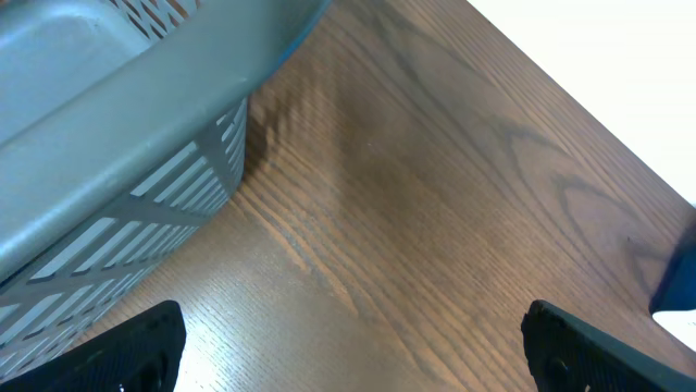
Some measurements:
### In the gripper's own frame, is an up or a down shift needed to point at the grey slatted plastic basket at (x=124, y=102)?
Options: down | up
up

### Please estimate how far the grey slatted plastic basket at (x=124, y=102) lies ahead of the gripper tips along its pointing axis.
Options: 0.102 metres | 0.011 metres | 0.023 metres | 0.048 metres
0.011 metres

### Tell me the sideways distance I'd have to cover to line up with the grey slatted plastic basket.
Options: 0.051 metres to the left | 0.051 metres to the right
0.051 metres to the left

